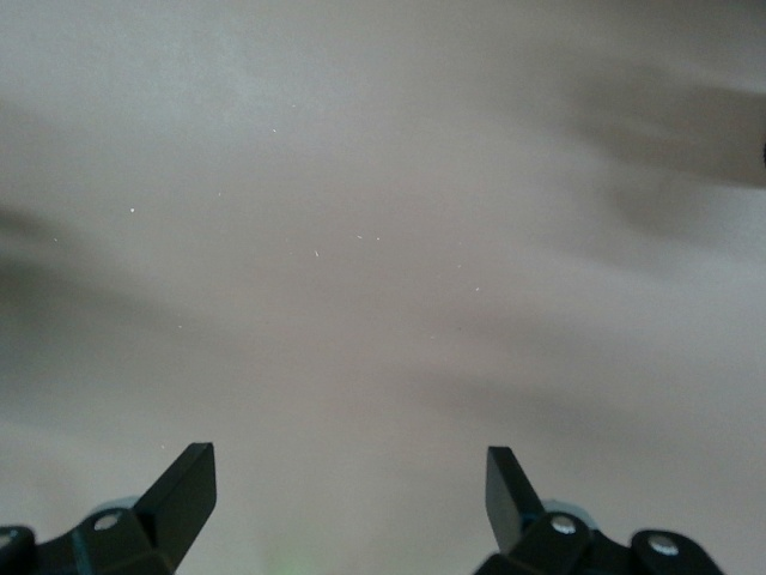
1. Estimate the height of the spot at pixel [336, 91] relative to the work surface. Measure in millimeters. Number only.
0
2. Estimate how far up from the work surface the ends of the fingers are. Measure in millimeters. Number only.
389
